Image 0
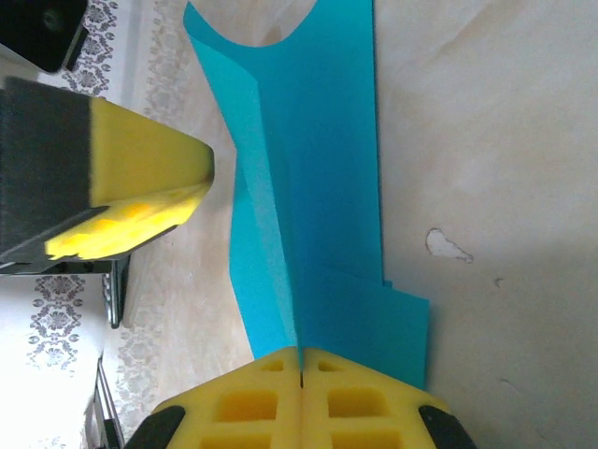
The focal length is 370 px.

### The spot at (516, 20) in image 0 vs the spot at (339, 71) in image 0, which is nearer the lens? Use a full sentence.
Of the spot at (516, 20) in image 0 and the spot at (339, 71) in image 0, the camera is closer to the spot at (516, 20) in image 0.

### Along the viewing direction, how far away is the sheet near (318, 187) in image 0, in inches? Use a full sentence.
The scene depth at the sheet near (318, 187) in image 0 is 4.5 inches.

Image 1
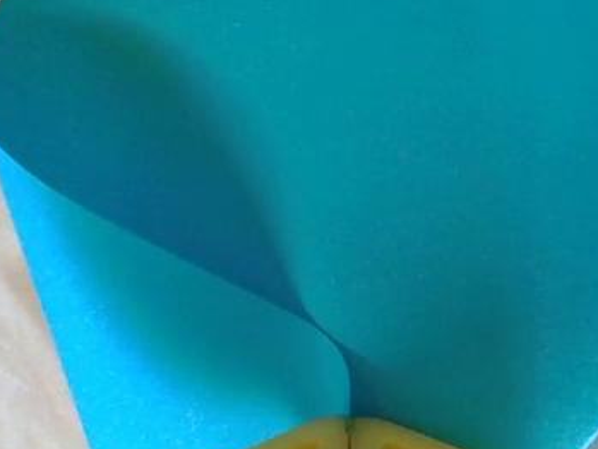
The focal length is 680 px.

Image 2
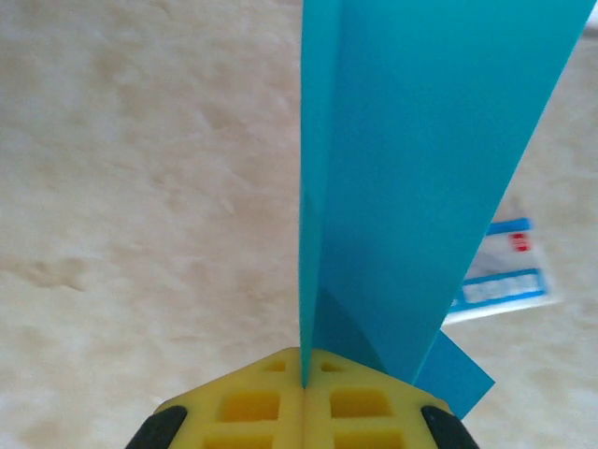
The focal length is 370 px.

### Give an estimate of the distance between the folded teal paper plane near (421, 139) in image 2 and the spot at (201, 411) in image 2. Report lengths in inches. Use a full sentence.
The distance separating the folded teal paper plane near (421, 139) in image 2 and the spot at (201, 411) in image 2 is roughly 2.7 inches.

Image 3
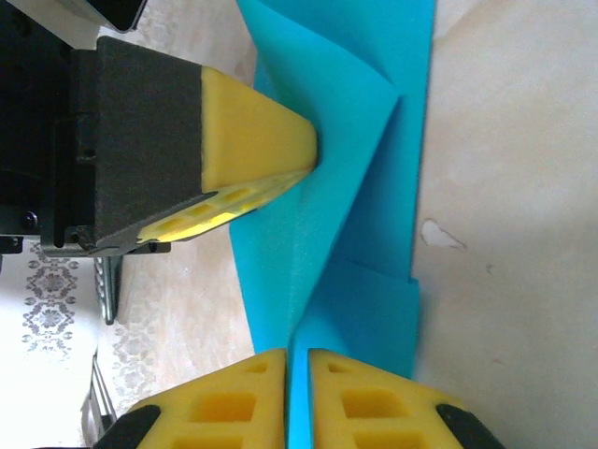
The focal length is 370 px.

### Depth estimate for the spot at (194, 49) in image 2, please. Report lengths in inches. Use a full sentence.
From where the picture was taken, the spot at (194, 49) in image 2 is about 15.5 inches away.

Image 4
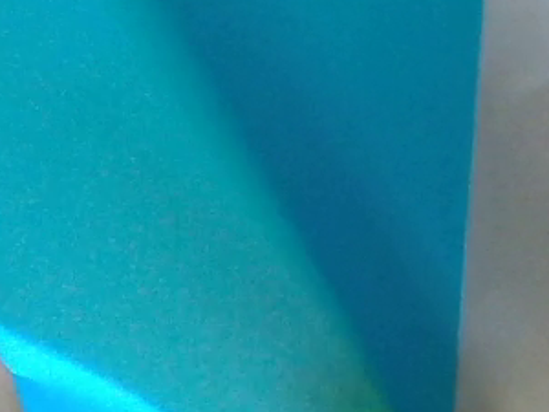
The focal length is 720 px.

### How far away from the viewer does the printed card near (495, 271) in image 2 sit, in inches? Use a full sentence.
The camera is separated from the printed card near (495, 271) in image 2 by 13.5 inches.

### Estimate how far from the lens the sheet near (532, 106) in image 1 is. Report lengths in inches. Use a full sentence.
The sheet near (532, 106) in image 1 appears at a camera distance of 2.8 inches.

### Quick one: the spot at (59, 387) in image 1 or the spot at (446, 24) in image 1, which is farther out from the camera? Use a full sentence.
In terms of distance to the camera, between the spot at (446, 24) in image 1 and the spot at (59, 387) in image 1 the larger belongs to the spot at (59, 387) in image 1.

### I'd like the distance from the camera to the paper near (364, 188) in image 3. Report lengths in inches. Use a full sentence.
Relative to the camera, the paper near (364, 188) in image 3 sits at a depth of 3.9 inches.

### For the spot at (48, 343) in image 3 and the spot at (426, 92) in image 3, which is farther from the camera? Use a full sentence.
Between the spot at (48, 343) in image 3 and the spot at (426, 92) in image 3, the more distant from the lens is the spot at (48, 343) in image 3.

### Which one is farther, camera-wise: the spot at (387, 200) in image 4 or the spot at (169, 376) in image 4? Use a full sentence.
Of the spot at (387, 200) in image 4 and the spot at (169, 376) in image 4, the one farther from the camera is the spot at (169, 376) in image 4.

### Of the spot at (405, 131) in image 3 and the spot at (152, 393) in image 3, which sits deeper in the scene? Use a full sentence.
Comparing the spot at (152, 393) in image 3 and the spot at (405, 131) in image 3, the more distant object is the spot at (152, 393) in image 3.

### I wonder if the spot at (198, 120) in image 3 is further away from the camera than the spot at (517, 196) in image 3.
yes

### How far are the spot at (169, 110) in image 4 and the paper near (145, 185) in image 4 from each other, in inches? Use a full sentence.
The spot at (169, 110) in image 4 and the paper near (145, 185) in image 4 are 0.5 inches apart.

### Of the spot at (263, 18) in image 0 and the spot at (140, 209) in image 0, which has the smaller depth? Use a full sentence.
Weighing the spot at (263, 18) in image 0 against the spot at (140, 209) in image 0 for camera distance, the nearer is the spot at (140, 209) in image 0.

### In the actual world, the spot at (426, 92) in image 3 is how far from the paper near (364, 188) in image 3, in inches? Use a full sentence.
Measured in 3D, the distance from the spot at (426, 92) in image 3 to the paper near (364, 188) in image 3 is 1.1 inches.

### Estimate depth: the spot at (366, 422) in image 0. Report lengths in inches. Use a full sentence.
Along the camera's viewing axis, the spot at (366, 422) in image 0 is 2.3 inches out.

